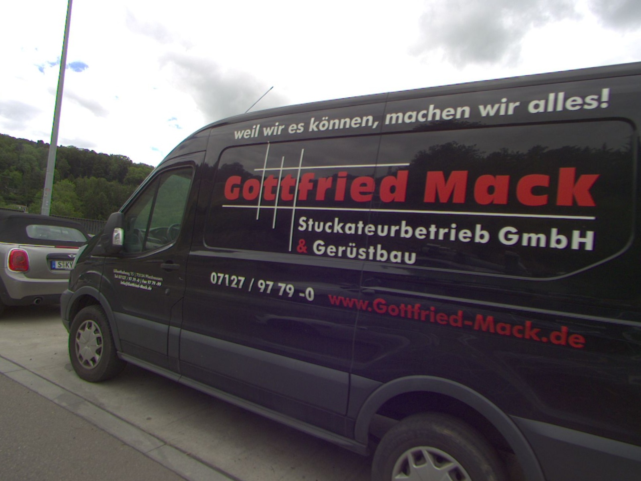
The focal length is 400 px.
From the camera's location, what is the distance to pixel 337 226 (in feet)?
7.85

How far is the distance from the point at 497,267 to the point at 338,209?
3.07ft

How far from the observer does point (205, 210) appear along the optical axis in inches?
117

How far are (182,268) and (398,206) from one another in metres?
1.76

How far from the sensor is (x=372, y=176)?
230cm

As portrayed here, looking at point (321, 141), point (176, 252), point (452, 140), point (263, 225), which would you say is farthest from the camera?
point (176, 252)

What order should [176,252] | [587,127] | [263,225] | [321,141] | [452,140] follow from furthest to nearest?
[176,252] → [263,225] → [321,141] → [452,140] → [587,127]

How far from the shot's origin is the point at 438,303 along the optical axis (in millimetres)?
2029

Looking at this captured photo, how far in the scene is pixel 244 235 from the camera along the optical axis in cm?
274

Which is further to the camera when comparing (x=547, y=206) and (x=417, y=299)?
(x=417, y=299)

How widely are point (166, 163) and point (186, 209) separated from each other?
0.51 m

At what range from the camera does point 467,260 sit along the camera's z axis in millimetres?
2006

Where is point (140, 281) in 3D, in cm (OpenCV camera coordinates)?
(-152, 33, 333)

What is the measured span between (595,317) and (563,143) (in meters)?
0.76

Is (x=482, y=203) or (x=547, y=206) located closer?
(x=547, y=206)

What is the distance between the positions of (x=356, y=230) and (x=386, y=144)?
1.64ft

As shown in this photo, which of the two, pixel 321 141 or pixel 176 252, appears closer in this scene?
pixel 321 141

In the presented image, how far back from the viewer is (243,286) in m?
2.71

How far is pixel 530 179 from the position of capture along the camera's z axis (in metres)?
1.88

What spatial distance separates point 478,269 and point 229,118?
6.65ft

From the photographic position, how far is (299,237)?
8.35 feet

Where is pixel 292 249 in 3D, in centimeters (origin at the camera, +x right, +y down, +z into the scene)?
(-18, 5, 252)

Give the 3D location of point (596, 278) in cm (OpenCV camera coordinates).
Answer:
(119, 16, 170)
